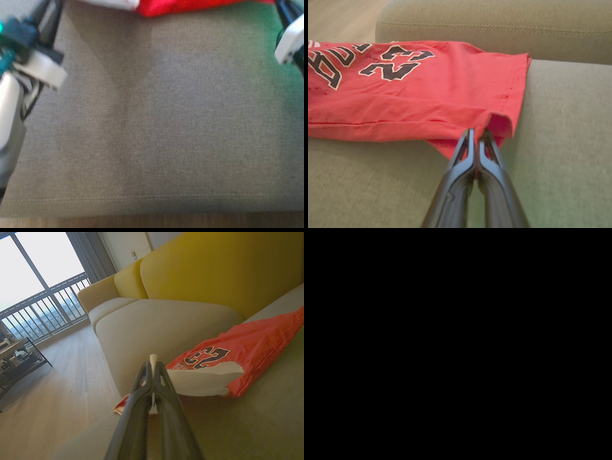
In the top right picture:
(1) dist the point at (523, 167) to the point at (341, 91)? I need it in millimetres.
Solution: Approx. 201 mm.
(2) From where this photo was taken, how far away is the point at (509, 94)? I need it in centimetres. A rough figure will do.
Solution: Approx. 19 cm.
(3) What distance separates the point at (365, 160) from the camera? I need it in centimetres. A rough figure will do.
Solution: Approx. 17 cm.
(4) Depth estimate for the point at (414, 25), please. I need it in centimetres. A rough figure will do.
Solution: Approx. 44 cm.
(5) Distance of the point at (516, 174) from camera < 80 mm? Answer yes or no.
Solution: No.
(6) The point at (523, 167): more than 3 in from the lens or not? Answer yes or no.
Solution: Yes.
